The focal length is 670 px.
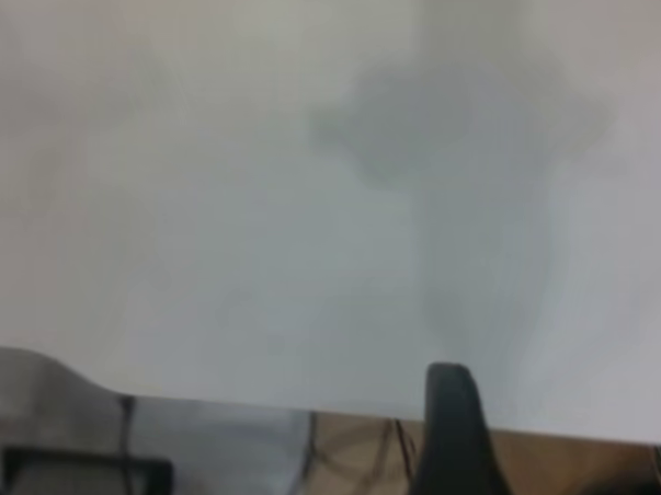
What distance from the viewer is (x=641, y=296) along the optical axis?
1.301 ft

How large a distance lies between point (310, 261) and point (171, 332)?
96 millimetres

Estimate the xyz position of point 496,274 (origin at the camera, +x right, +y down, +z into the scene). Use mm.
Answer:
(97, 16, 391)

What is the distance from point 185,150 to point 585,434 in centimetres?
30.4

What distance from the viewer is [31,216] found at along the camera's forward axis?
14.86 inches

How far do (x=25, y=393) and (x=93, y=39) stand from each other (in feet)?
1.75

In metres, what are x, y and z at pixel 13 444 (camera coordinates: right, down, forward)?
(-0.363, 0.226, 0.771)

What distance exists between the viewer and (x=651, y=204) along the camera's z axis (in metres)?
0.38

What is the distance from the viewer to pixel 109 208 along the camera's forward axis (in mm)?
376

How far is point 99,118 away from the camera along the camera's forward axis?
358 millimetres

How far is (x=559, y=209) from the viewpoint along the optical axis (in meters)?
0.38

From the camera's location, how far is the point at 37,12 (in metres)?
0.34

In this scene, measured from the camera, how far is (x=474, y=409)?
0.344ft

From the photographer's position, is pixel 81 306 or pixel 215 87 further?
pixel 81 306

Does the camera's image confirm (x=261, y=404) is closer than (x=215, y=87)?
No

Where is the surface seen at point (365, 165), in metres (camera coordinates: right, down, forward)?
(0.019, -0.045, 0.368)

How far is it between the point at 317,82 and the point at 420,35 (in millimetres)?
58

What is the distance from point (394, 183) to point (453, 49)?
0.251 ft

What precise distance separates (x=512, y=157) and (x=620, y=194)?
0.216 feet

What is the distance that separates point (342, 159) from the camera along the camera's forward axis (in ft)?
1.20
